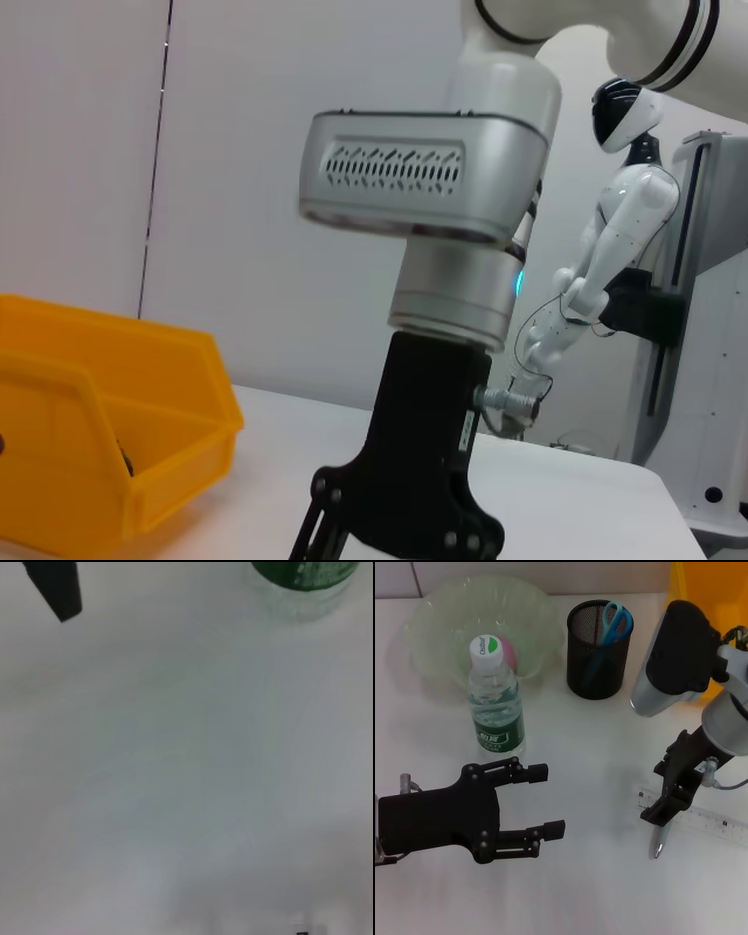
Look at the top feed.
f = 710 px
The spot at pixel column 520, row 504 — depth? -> 589mm
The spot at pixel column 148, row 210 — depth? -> 844mm
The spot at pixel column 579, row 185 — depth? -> 2236mm
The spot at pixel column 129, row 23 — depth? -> 750mm
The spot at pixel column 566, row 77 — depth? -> 2235mm
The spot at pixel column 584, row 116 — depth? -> 2220mm
